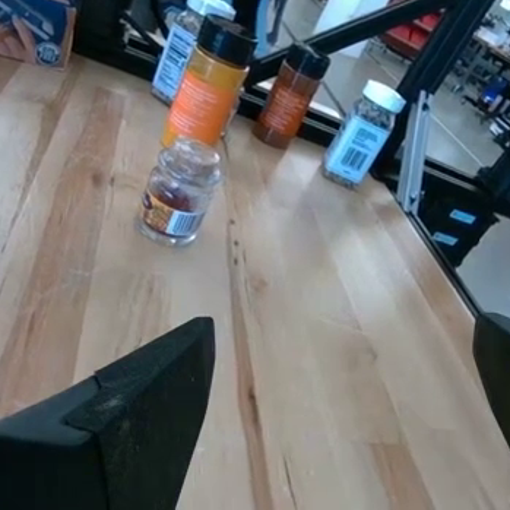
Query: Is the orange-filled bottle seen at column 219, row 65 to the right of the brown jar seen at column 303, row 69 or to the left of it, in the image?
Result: left
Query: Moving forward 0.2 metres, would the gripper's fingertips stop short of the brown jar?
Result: yes
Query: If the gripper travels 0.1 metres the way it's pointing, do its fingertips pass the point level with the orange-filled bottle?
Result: no
